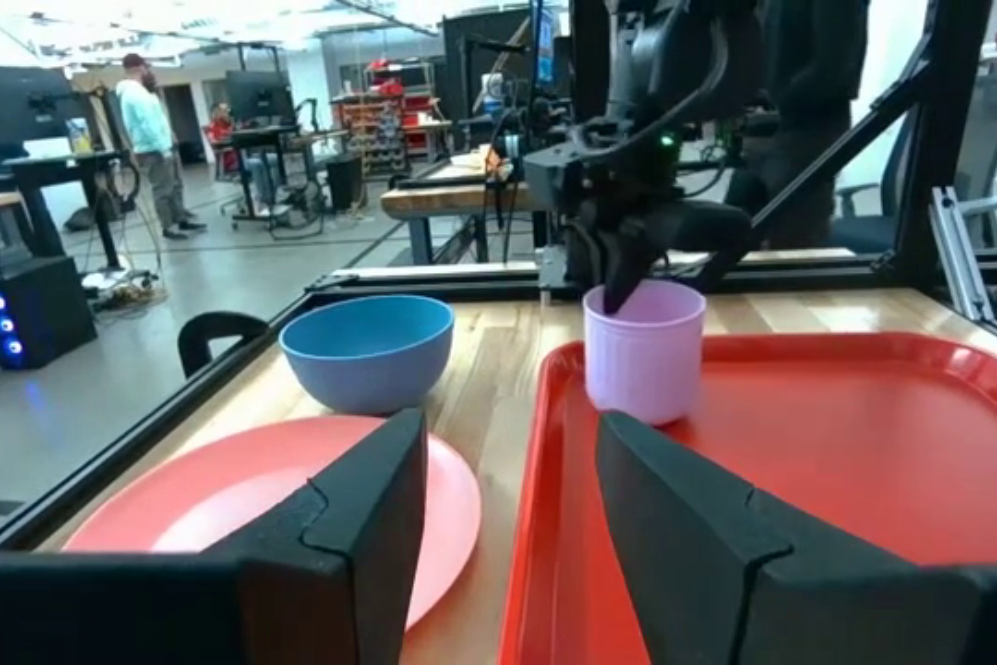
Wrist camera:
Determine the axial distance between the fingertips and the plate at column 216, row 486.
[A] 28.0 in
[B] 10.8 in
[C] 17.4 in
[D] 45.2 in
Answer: B
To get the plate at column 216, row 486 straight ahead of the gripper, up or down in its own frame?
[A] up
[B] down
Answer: B
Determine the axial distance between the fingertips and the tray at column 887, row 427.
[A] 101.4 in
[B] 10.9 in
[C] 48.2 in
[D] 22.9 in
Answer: B
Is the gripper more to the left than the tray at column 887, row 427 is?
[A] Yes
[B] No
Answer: A
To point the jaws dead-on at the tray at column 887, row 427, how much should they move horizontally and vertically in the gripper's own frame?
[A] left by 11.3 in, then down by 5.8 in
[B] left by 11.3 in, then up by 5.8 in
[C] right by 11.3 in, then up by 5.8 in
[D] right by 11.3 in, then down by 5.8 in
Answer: D
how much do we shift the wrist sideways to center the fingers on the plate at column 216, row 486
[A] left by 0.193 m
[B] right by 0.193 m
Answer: A
